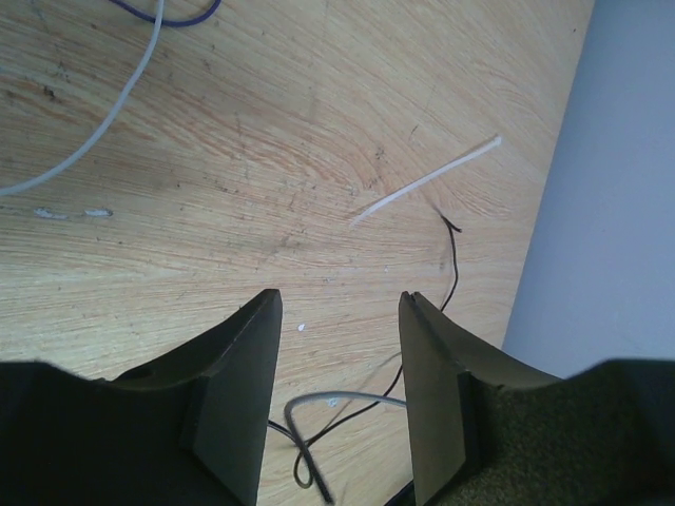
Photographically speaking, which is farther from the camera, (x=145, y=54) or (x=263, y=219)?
(x=263, y=219)

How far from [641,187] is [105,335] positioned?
707mm

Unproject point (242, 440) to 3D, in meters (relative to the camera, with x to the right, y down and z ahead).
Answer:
(-0.020, 0.039, 0.086)

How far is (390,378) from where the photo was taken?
0.38 m

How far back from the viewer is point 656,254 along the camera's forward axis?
59.3cm

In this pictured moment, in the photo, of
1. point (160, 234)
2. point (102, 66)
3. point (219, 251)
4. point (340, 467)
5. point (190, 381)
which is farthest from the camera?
point (340, 467)

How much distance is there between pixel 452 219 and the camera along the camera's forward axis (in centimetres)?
39.4

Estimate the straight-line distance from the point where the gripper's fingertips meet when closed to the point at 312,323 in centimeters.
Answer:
12.0

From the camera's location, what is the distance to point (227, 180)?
0.19 meters

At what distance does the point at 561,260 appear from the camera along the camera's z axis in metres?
0.67

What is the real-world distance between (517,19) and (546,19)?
0.295 ft

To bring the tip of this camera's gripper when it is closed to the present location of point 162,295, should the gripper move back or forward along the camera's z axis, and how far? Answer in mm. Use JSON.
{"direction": "forward", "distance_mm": 30}

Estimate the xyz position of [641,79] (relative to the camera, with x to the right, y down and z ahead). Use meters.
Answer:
(0.444, -0.255, 0.598)

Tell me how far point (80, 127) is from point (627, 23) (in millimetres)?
757

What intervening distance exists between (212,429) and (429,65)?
0.29 m

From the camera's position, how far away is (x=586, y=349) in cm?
65.2

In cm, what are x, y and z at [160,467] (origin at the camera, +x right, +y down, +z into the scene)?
(-2.4, 2.9, 5.6)

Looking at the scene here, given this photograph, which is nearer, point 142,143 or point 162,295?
point 142,143

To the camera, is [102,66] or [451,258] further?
[451,258]

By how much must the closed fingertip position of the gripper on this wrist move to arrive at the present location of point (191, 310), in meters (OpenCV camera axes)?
(-0.062, 0.008, 0.043)

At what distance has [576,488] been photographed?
40 millimetres

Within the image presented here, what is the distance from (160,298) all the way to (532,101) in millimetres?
475

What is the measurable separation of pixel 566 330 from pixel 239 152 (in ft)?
2.16

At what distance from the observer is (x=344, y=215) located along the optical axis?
26.3 cm

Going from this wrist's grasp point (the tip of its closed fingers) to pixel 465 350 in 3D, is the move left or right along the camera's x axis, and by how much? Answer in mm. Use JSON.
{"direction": "right", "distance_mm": 33}

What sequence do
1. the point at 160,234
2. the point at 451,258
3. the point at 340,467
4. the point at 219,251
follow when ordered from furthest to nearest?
1. the point at 451,258
2. the point at 340,467
3. the point at 219,251
4. the point at 160,234

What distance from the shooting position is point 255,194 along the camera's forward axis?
20.5 centimetres
